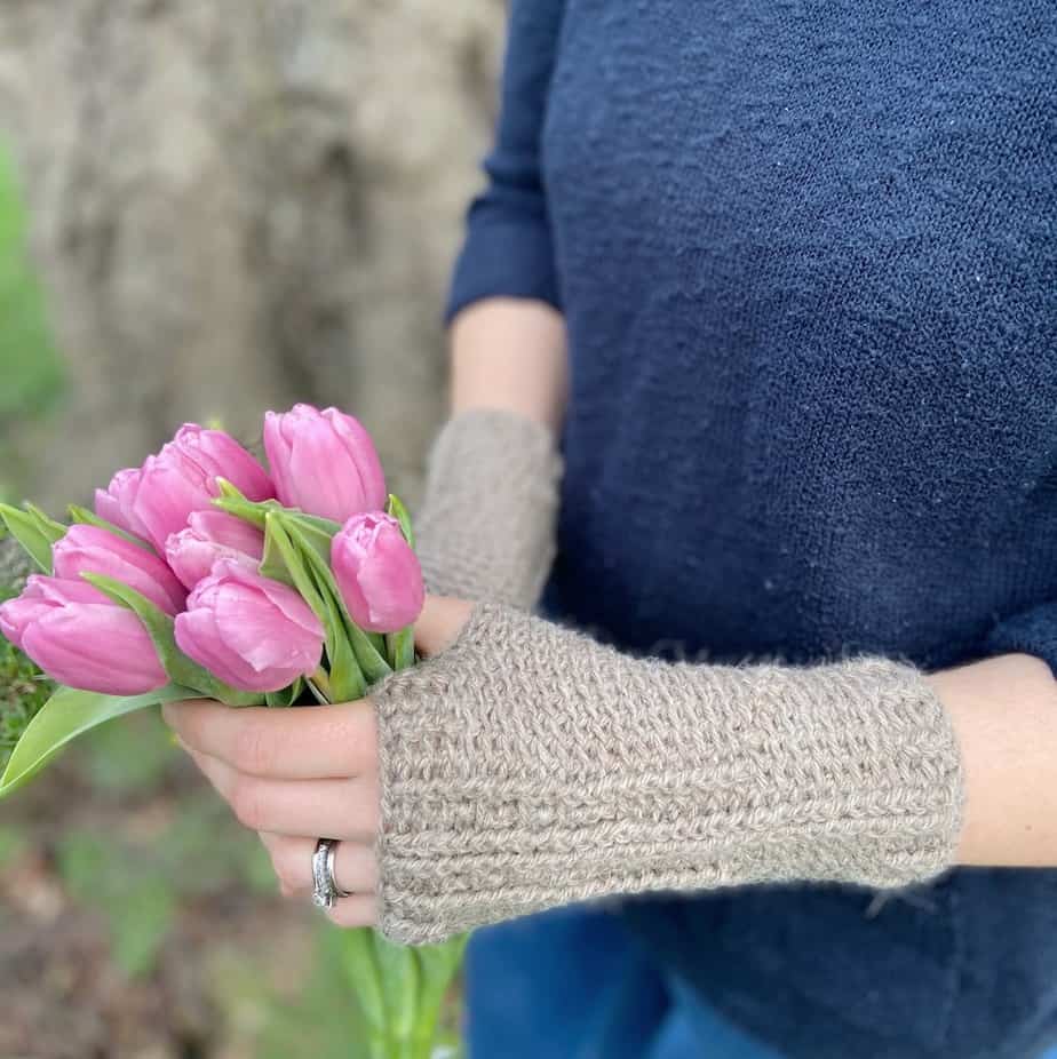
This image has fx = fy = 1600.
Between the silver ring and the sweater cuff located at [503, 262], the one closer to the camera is the silver ring.
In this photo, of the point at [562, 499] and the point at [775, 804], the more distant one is the point at [562, 499].
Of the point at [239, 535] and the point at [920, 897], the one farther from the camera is the point at [920, 897].
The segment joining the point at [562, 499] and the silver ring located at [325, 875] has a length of 8.9 inches.
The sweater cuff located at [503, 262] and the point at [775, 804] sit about 11.4 inches from each other.
